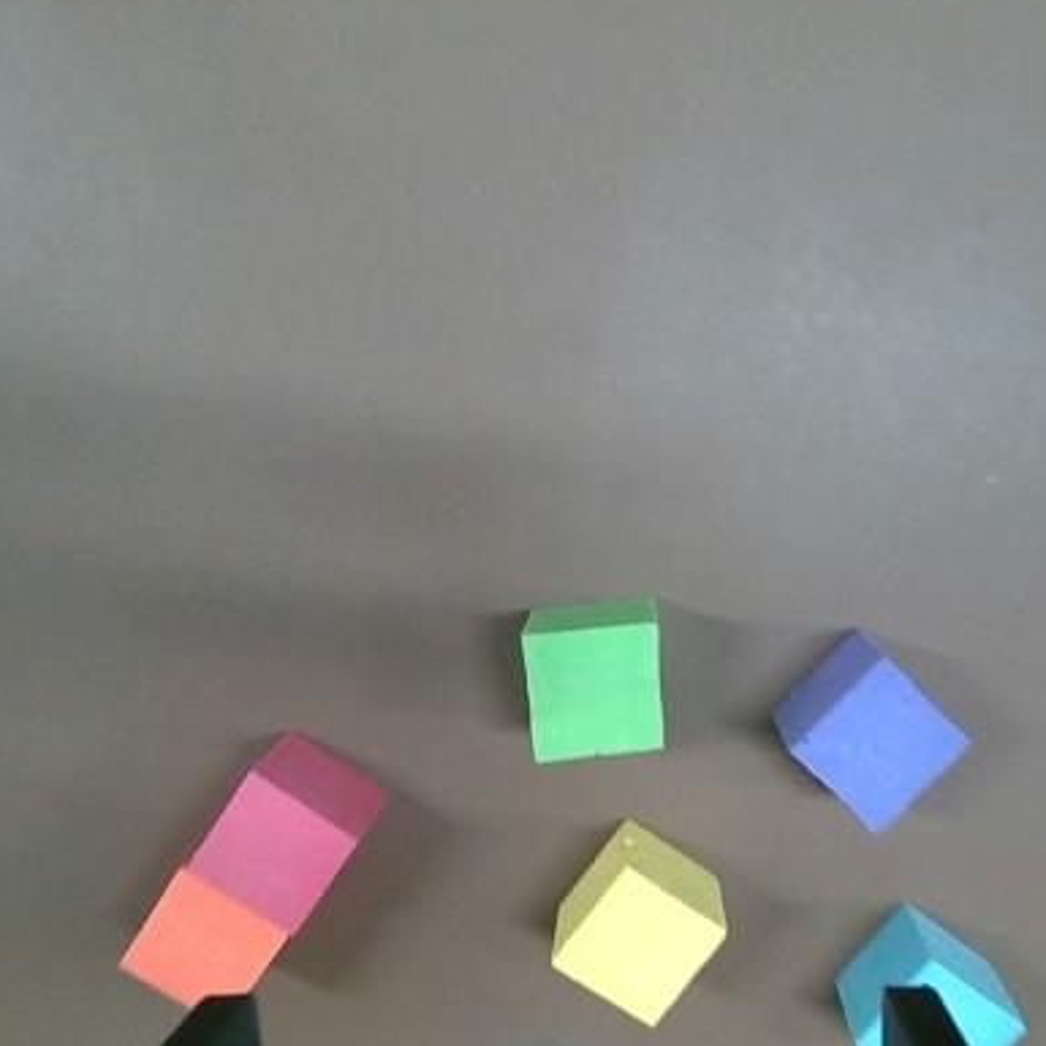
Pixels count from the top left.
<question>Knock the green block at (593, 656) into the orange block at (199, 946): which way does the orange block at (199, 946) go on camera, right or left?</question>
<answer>Left.</answer>
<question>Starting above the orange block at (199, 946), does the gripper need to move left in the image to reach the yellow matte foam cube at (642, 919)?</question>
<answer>No.</answer>
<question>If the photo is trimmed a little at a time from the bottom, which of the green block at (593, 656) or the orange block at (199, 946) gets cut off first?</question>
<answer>The orange block.</answer>
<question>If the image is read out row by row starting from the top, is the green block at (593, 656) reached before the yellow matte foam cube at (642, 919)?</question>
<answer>Yes.</answer>
